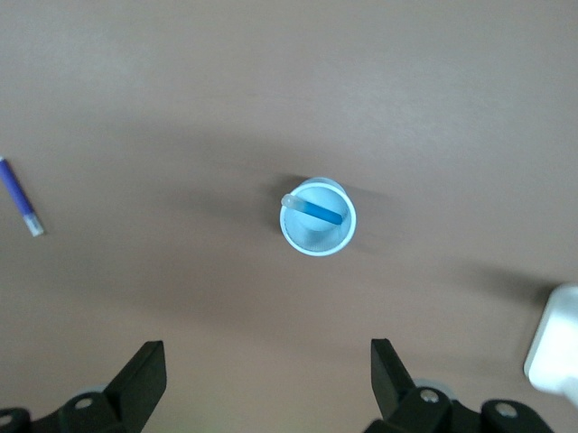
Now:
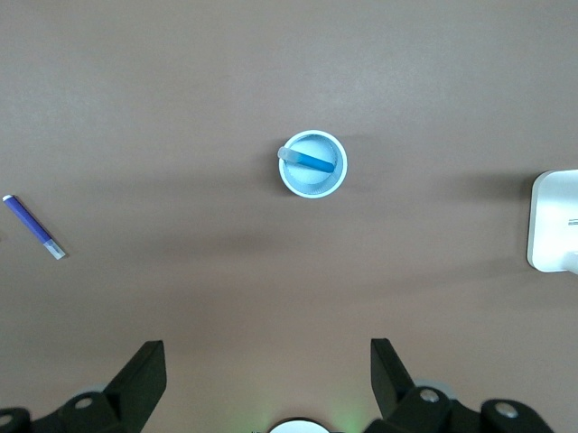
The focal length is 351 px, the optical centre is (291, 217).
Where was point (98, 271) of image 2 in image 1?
[73, 258]
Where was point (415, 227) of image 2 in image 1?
[412, 303]
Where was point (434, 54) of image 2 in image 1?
[482, 129]
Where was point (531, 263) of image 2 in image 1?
[526, 374]
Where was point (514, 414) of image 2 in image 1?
on the gripper
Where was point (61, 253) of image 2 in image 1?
[39, 230]
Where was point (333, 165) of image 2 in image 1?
[341, 219]
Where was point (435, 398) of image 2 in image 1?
on the gripper
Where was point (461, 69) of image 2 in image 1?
[507, 152]
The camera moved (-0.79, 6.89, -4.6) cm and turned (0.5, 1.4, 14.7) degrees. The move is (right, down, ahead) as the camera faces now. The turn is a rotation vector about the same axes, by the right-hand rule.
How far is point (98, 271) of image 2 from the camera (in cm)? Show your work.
Match in image 1: (73, 258)
Lens distortion: small
With the camera's turn undone = (73, 258) rotated by (-0.5, -1.4, -14.7) degrees = (79, 318)
Disparity in y = 318 - 271 = 47 px
Pixels from centre = 318 - 217 = 101 px
Depth = (focal length * move down - pixels from centre * move ahead) / disparity = (351 * 6.89 - 101 * (-4.6)) / 47 = (2418.39 - (-464.6)) / 47 = 2882.99 / 47 = 61.3 cm
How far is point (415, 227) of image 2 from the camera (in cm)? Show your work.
Match in image 1: (412, 303)
Lens distortion: small
With the camera's turn undone = (412, 303) rotated by (-0.5, -1.4, -14.7) degrees = (421, 273)
Disparity in y = 273 - 227 = 46 px
Pixels from centre = 273 - 217 = 56 px
Depth = (focal length * move down - pixels from centre * move ahead) / disparity = (351 * 6.89 - 56 * (-4.6)) / 46 = (2418.39 - (-257.6)) / 46 = 2675.99 / 46 = 58.2 cm
